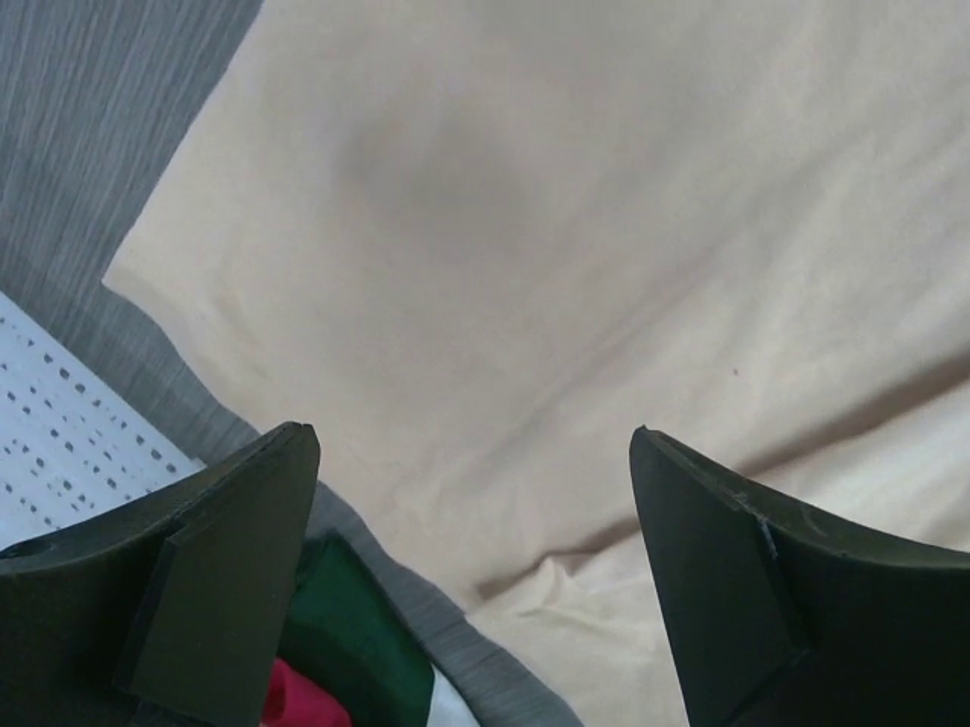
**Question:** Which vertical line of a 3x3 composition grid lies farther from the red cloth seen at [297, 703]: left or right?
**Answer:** Right.

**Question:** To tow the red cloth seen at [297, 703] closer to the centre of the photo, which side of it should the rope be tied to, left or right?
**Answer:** Right.

